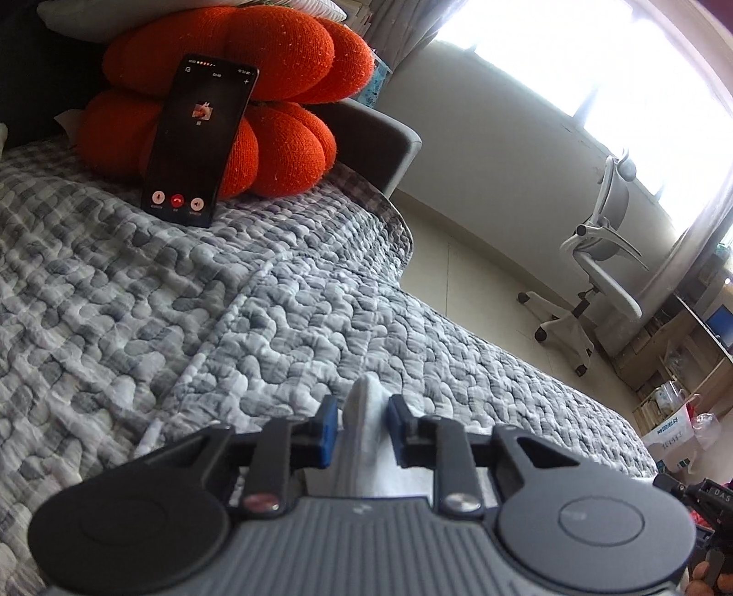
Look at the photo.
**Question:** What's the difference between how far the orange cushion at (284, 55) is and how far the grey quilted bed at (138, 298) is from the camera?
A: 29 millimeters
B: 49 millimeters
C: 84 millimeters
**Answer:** B

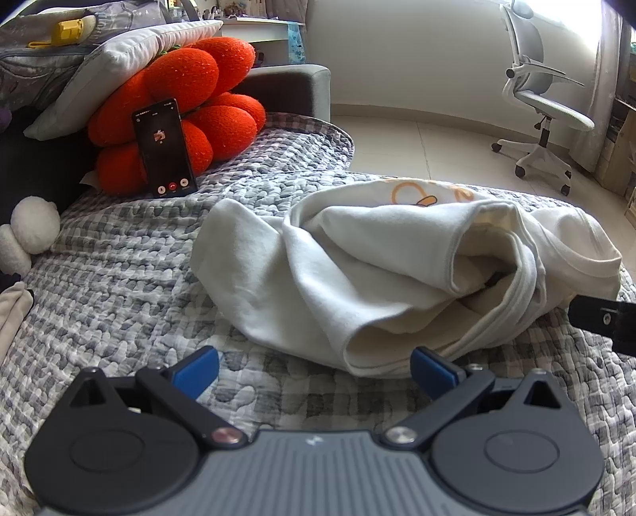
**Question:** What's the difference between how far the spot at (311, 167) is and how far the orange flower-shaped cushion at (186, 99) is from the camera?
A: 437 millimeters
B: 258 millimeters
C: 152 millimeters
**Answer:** C

